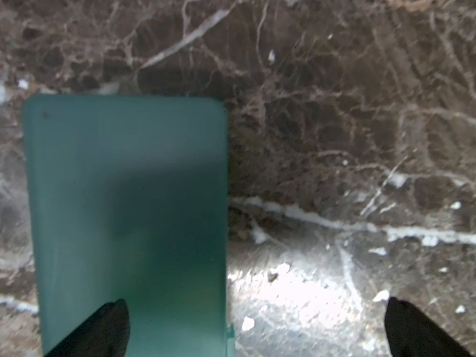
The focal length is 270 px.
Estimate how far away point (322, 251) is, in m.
0.128
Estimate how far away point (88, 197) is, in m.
0.088
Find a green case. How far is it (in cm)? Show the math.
Pixel: (128, 158)
Endpoints: (33, 251), (225, 250)
Size in pixels = √((225 - 33)² + (251 - 250)²) = 192 px
Actual size ≈ 6.4 cm
Depth = focal length · actual size / size in pixels = 270 · 6.4 / 192 = 9.0 cm
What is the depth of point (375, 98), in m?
0.122
